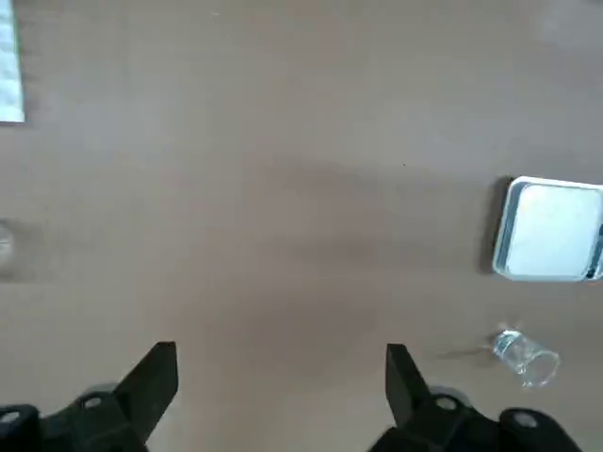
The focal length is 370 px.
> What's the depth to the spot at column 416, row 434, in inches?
Roughly 3.2 inches.
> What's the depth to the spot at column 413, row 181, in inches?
Roughly 20.2 inches.
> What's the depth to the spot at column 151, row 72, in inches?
Roughly 16.9 inches.
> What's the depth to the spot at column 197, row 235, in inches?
Roughly 18.9 inches.
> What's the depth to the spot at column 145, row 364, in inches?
Roughly 4.6 inches.
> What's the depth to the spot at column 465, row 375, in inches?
Roughly 23.7 inches.
